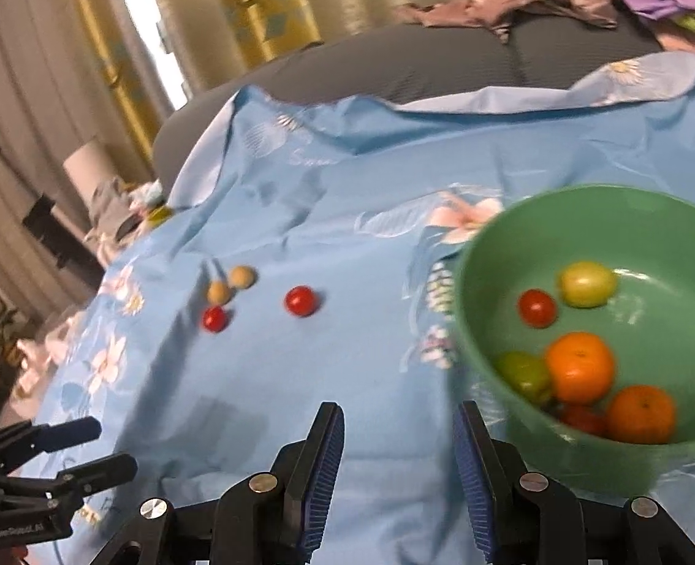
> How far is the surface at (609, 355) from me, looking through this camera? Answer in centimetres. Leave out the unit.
17.3
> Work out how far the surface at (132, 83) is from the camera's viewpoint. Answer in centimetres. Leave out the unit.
98.4
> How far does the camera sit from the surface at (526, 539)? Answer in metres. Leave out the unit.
0.056
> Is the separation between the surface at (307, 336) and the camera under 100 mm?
No
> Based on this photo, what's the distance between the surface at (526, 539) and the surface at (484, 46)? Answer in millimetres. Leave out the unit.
670
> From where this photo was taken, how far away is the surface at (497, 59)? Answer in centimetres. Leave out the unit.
51.5
